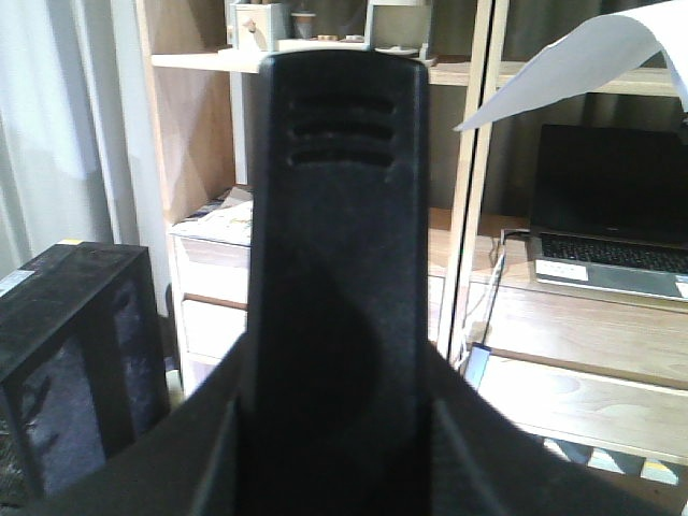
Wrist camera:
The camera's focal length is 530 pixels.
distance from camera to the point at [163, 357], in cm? About 154.2 centimetres
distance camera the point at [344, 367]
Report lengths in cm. About 9.2 centimetres
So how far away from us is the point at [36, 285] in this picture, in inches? About 48.4 inches
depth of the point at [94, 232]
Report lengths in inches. About 62.2 inches
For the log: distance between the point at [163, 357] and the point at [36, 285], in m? About 0.437 metres
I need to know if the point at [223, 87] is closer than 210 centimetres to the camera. Yes
